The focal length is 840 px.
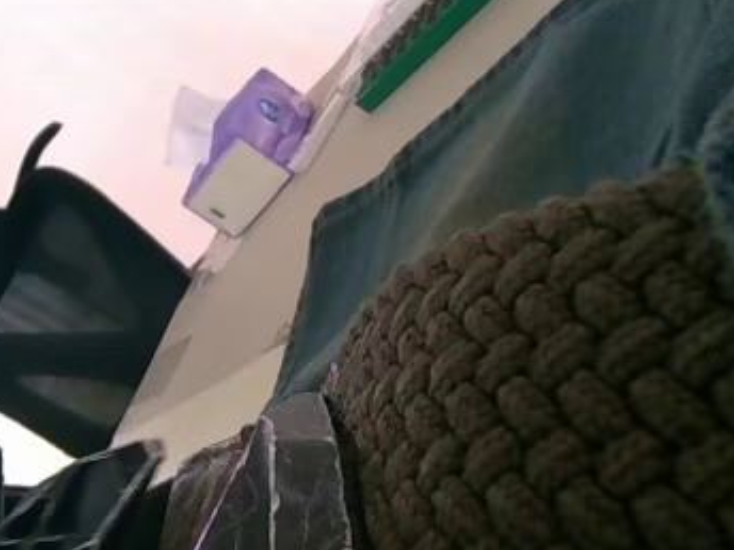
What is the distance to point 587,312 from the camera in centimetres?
6.6

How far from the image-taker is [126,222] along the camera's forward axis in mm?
966

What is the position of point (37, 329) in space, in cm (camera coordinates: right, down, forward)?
(-47.8, 8.0, 118.0)

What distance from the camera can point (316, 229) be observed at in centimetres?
51.3

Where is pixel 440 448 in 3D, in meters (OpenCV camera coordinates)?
(0.006, 0.014, 0.068)

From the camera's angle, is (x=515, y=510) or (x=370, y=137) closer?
(x=515, y=510)

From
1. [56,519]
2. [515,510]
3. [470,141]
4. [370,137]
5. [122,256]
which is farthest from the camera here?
[122,256]

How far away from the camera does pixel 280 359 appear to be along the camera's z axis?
0.491 m

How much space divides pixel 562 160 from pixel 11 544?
224 millimetres

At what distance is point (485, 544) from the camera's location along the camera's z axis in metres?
0.062

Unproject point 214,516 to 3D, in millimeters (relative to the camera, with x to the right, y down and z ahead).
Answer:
(-14, 22, 73)

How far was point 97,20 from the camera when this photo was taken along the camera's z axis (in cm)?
111.5

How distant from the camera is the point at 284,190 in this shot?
0.736 m

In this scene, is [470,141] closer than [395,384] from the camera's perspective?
No

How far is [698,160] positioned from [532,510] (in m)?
0.030

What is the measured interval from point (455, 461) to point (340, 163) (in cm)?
55.9

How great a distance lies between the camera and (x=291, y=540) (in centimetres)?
6.4

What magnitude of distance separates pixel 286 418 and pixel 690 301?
3.8 cm

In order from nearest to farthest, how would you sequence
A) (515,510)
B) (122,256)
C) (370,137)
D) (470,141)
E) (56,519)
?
(515,510) < (56,519) < (470,141) < (370,137) < (122,256)

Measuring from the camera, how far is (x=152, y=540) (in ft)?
0.424

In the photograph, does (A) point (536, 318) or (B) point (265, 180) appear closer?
(A) point (536, 318)

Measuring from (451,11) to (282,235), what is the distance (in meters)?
0.212
